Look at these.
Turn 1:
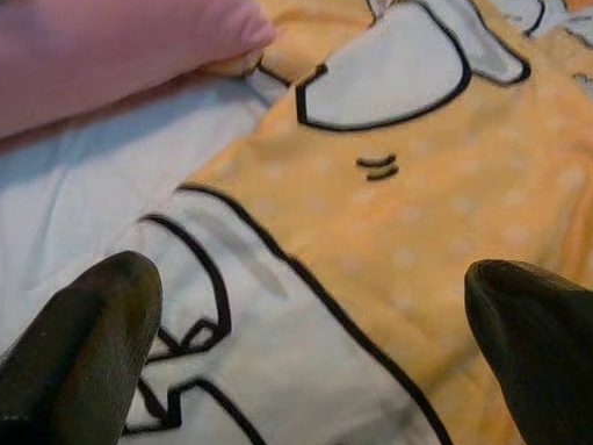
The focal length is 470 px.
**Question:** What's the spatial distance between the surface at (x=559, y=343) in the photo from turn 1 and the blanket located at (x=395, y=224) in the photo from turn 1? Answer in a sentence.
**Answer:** As the crow flies, the surface at (x=559, y=343) in the photo from turn 1 to the blanket located at (x=395, y=224) in the photo from turn 1 is 0.184m.

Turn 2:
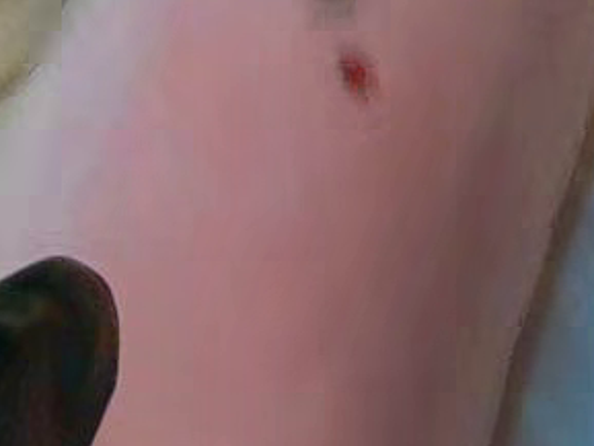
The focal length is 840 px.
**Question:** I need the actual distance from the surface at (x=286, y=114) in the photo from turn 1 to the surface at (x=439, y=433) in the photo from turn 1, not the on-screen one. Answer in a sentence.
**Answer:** The estimated distance from the surface at (x=439, y=433) in the photo from turn 1 to the surface at (x=286, y=114) in the photo from turn 1 is 0.200m.

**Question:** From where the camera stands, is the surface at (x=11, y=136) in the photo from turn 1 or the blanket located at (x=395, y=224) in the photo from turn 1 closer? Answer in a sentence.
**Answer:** Between the surface at (x=11, y=136) in the photo from turn 1 and the blanket located at (x=395, y=224) in the photo from turn 1, the one that comes first in depth is the blanket located at (x=395, y=224) in the photo from turn 1.

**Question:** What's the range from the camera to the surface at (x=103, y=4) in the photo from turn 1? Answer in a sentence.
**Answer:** The surface at (x=103, y=4) in the photo from turn 1 lies at roughly 0.266m from the camera.

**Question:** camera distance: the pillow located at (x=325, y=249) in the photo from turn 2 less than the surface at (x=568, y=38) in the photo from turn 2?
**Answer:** yep

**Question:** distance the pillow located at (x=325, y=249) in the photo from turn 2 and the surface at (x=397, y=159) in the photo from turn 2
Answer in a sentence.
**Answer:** The real-world distance between the pillow located at (x=325, y=249) in the photo from turn 2 and the surface at (x=397, y=159) in the photo from turn 2 is approximately 0.028m.

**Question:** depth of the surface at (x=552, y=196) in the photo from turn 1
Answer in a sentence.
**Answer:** The photo places the surface at (x=552, y=196) in the photo from turn 1 at a depth of 0.252m.

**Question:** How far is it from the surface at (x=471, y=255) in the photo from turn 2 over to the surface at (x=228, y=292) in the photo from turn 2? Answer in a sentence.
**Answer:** In the real scene, the surface at (x=471, y=255) in the photo from turn 2 and the surface at (x=228, y=292) in the photo from turn 2 are separated by 0.059m, point to point.

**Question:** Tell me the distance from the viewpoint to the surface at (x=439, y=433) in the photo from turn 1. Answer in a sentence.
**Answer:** The photo places the surface at (x=439, y=433) in the photo from turn 1 at a depth of 0.252m.

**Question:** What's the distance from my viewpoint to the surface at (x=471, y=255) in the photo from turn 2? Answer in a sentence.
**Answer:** The range from the camera to the surface at (x=471, y=255) in the photo from turn 2 is 0.201m.

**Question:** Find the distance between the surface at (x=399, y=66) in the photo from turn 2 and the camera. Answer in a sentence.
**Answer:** The surface at (x=399, y=66) in the photo from turn 2 has a depth from the camera of 0.201m.

